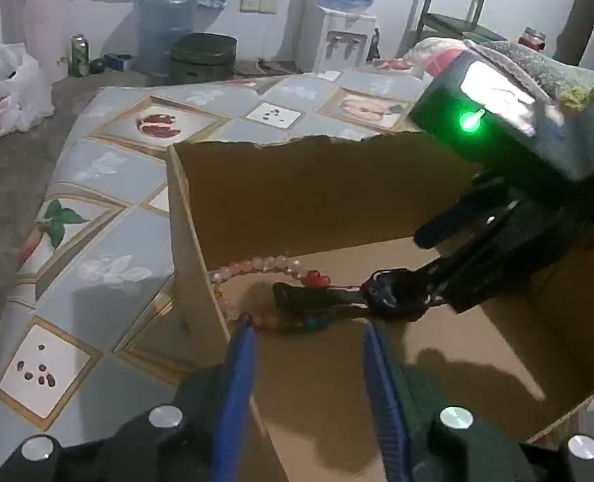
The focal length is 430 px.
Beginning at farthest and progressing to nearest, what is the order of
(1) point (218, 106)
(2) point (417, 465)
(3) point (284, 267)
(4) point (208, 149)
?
(1) point (218, 106), (3) point (284, 267), (4) point (208, 149), (2) point (417, 465)

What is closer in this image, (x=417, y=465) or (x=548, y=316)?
(x=417, y=465)

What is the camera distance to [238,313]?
0.296 metres

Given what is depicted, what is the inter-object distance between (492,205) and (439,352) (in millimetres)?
118

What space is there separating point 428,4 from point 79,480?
2274mm

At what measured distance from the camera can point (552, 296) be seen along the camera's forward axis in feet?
1.084

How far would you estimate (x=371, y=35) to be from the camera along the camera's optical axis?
1769 mm

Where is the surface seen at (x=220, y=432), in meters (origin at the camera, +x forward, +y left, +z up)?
(0.074, 0.014, -0.036)

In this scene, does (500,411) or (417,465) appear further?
(500,411)

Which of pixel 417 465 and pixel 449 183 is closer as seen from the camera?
pixel 417 465

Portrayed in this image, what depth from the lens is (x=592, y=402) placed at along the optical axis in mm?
273

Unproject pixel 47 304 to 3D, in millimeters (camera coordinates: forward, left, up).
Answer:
(273, 182, -47)

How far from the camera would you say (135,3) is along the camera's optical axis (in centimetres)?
160.4

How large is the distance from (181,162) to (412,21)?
2136 mm

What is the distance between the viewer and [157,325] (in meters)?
0.280

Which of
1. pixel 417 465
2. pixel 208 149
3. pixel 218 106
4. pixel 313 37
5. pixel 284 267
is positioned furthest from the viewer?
pixel 313 37

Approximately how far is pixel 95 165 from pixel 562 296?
1.517 ft

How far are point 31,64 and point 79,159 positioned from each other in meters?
1.337

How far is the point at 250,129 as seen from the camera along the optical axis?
50.2cm

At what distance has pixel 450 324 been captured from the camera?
316 mm

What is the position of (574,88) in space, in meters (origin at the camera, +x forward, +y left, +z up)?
(0.656, -0.528, 0.289)

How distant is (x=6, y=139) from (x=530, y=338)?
5.110 ft

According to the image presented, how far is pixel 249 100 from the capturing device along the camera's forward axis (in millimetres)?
565
